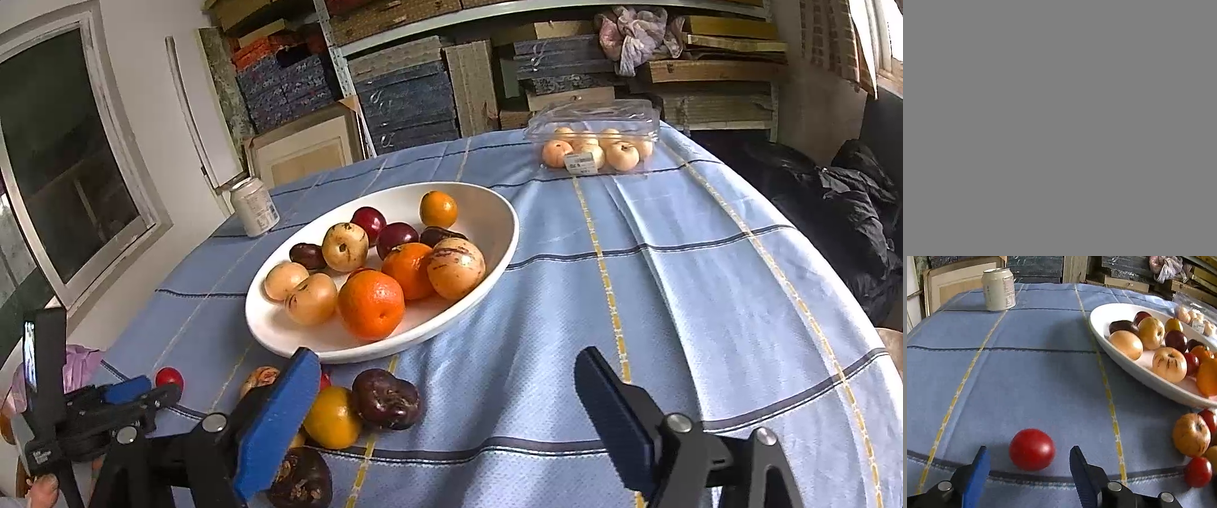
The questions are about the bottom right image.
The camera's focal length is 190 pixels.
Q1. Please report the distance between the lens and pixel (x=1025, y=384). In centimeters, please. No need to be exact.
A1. 19 centimeters

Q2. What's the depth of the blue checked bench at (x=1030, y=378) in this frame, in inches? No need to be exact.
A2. 8 inches

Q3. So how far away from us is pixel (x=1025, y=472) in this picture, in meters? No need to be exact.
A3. 0.12 meters

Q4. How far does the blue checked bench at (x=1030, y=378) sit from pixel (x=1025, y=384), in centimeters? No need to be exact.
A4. 1 centimeter

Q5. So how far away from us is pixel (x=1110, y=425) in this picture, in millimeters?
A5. 162 millimeters

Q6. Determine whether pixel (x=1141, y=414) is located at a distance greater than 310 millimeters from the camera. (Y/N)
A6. N

